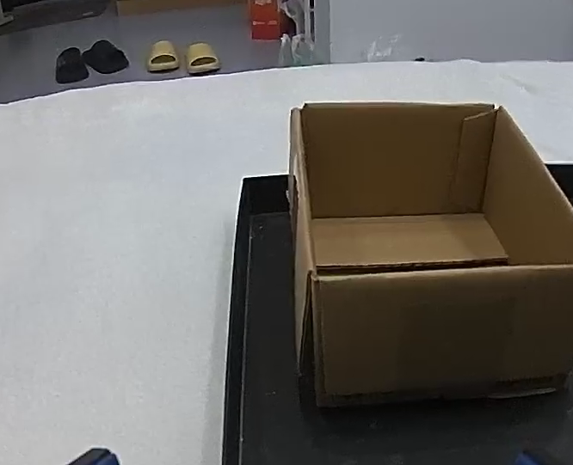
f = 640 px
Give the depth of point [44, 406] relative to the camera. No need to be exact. 37 cm.
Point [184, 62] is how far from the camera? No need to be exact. 220 cm.
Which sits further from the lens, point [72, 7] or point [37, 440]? Point [72, 7].
